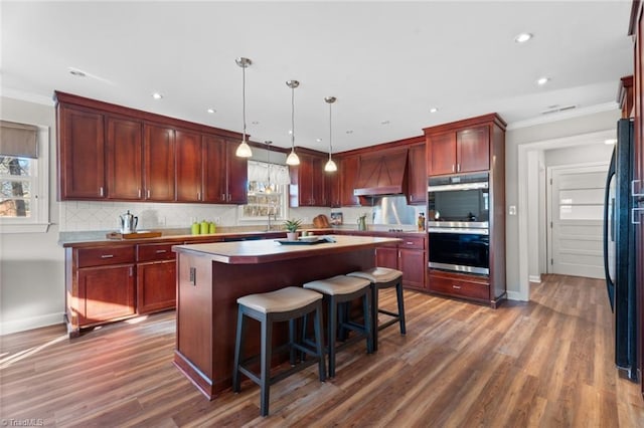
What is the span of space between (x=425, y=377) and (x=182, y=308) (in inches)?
76.8

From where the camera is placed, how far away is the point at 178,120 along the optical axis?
4.06 metres

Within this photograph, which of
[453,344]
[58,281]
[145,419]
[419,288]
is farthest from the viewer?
[419,288]

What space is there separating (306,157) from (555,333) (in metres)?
4.57

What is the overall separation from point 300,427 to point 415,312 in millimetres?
2353

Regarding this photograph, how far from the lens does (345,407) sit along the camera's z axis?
190cm

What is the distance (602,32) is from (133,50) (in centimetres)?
352

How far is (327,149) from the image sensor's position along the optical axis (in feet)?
19.5

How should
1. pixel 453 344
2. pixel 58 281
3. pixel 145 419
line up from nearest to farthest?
pixel 145 419, pixel 453 344, pixel 58 281

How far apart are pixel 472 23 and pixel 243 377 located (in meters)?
2.98

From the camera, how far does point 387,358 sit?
2543 millimetres

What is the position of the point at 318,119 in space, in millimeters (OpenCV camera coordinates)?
(-48, -1285, 4023)

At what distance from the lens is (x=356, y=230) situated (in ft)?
19.0

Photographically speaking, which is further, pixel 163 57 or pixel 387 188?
pixel 387 188

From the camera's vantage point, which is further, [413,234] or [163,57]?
[413,234]

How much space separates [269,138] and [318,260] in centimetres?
297

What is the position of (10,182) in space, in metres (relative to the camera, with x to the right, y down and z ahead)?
(-3.37, -0.34, 3.22)

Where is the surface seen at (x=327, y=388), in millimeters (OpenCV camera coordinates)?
(39, 1233, 2104)

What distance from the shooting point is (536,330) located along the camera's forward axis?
124 inches

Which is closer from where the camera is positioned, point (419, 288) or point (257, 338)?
point (257, 338)

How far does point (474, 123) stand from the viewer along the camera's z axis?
13.1 feet

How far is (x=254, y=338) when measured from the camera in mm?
2252

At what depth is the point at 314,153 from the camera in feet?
19.7
